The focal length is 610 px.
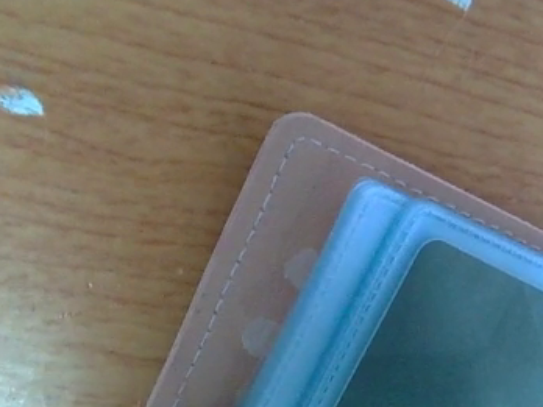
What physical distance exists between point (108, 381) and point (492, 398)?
2.51 inches

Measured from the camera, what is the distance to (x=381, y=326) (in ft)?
0.308

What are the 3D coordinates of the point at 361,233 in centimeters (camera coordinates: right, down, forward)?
(1.4, 0.5, 9.4)

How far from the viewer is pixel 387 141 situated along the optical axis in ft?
0.328

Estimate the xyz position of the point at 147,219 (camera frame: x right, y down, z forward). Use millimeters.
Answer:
(-19, 3, 98)

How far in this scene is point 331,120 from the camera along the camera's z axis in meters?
0.099

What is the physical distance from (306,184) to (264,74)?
0.059 ft

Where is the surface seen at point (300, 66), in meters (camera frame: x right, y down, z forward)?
(0.005, -0.021, 0.097)

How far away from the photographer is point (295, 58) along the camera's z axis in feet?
0.317

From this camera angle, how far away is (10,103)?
94 millimetres

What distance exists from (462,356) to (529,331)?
13mm

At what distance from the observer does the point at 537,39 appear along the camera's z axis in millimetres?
100

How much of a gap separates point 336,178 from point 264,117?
0.57 inches

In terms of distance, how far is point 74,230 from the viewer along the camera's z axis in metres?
0.097

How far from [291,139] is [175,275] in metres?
0.028

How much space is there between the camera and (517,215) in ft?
0.343

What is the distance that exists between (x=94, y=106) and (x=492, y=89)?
2.48 inches

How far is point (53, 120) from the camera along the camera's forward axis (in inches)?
3.73
